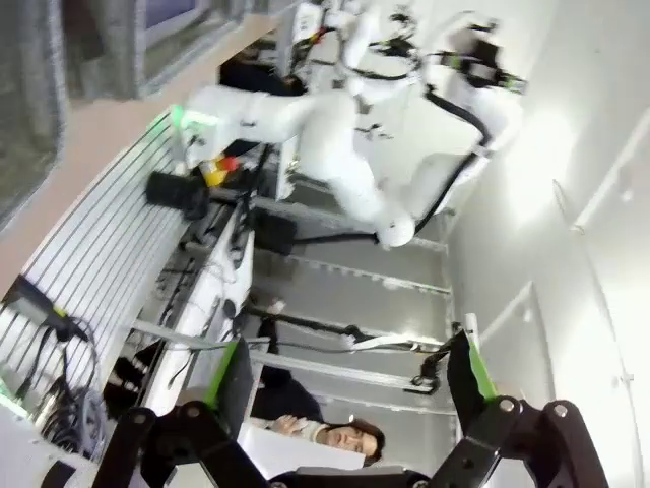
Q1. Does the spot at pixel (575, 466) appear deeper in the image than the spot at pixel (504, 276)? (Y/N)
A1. N

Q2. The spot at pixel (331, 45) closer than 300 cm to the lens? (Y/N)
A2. Y

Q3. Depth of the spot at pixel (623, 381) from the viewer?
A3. Close to 129 cm.

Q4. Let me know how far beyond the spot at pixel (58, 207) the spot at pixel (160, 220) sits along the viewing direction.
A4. By about 55 cm.

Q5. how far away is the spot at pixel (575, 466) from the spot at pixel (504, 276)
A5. I'd say 308 cm.

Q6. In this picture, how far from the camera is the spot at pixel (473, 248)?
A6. The spot at pixel (473, 248) sits about 354 cm away.

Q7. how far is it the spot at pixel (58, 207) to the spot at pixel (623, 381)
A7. 208 cm or so.

